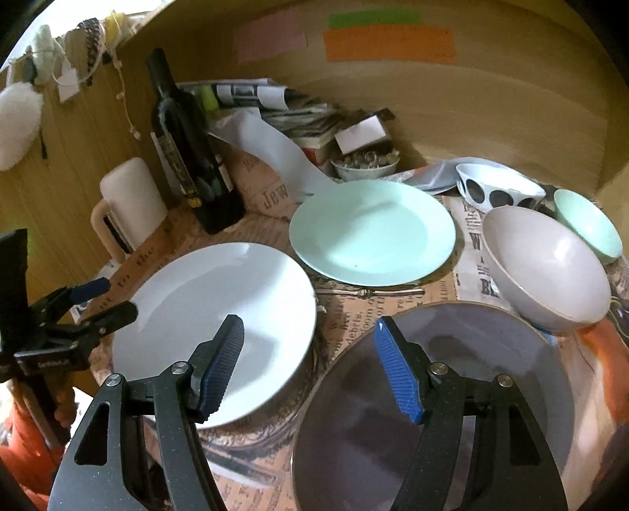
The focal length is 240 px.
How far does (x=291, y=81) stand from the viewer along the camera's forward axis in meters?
0.344

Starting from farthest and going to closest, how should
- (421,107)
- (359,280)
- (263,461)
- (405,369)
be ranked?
(421,107) → (359,280) → (263,461) → (405,369)

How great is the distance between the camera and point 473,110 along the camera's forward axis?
0.821 ft

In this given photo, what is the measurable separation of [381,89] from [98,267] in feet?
1.739

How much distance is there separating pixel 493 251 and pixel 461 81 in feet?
0.873

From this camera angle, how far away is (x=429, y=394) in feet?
0.202

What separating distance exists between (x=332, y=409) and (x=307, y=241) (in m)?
0.173

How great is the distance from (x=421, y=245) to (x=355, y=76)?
28.6cm

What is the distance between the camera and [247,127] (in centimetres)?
28.8

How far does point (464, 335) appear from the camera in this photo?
5.31 inches

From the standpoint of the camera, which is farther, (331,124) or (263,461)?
(331,124)

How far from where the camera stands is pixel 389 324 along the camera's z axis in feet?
0.335

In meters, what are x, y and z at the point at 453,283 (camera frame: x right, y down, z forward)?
(0.131, 0.020, 0.190)

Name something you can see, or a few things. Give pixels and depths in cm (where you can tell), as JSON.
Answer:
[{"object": "white plate", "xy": [212, 318], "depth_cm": 20.8}, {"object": "grey-pink bowl", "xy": [545, 267]}, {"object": "spotted white bowl", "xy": [495, 191], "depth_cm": 21.1}, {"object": "grey plate", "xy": [367, 432], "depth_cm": 11.5}, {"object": "fork", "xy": [370, 292], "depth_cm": 20.5}, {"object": "mint plate", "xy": [371, 231], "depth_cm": 26.5}]

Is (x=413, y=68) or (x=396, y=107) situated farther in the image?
(x=396, y=107)

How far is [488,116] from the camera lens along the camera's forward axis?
243 millimetres

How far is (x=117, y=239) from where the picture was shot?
0.885ft

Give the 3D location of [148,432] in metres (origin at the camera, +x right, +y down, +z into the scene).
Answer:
(-0.129, 0.139, 0.128)
